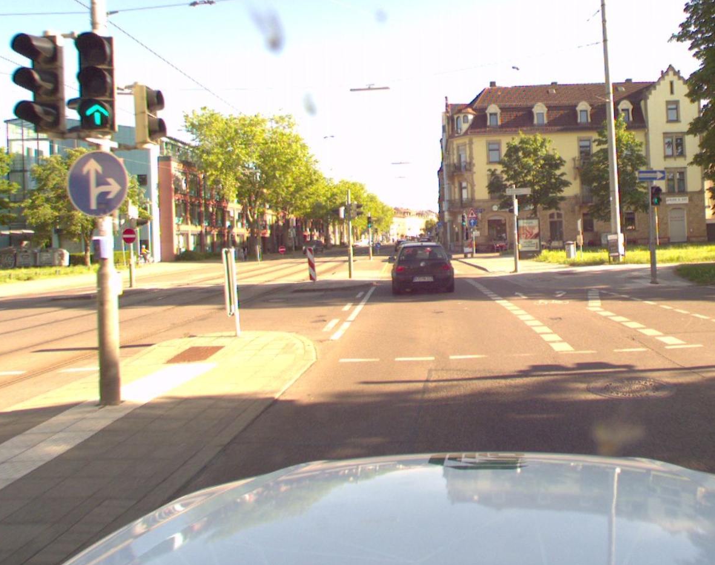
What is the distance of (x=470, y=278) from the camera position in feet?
71.7

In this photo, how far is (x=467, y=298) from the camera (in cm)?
1433

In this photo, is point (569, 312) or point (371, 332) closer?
point (371, 332)

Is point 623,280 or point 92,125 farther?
point 92,125

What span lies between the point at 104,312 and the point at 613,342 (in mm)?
12260

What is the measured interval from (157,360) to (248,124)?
208 feet

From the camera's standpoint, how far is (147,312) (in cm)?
1513

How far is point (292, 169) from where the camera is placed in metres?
66.7

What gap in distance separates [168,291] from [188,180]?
47.9 metres

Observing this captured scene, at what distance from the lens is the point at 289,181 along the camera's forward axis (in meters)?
69.4

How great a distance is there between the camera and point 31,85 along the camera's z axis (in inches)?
216

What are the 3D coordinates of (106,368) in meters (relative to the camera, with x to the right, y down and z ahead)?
(-2.98, 1.01, 8.16)

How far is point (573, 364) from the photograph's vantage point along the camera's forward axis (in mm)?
6542

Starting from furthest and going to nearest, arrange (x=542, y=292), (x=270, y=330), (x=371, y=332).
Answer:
(x=542, y=292)
(x=270, y=330)
(x=371, y=332)

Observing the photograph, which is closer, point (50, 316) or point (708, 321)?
point (708, 321)

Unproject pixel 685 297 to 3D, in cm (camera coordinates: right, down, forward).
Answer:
(705, 37, 1161)

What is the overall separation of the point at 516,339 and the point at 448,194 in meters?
64.4

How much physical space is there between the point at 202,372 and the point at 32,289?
26335mm

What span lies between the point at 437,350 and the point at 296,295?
9.99m

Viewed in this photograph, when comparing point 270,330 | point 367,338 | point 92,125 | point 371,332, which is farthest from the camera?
point 92,125

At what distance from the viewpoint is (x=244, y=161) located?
63.4m

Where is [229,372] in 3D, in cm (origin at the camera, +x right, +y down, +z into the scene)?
(-134, 97, 710)

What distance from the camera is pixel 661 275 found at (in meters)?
17.2
